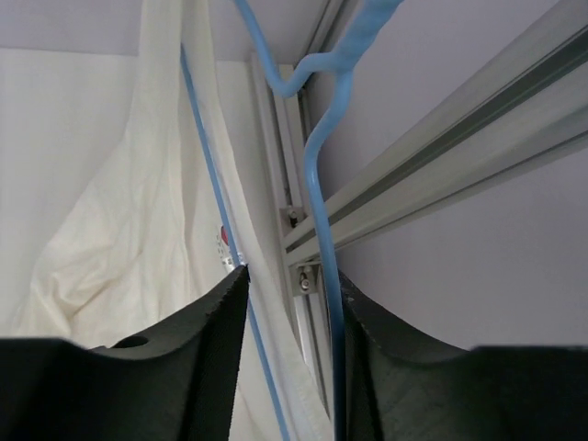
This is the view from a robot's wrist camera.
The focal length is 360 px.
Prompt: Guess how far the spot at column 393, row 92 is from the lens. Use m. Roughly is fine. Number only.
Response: 0.37

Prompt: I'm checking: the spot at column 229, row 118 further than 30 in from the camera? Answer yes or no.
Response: no

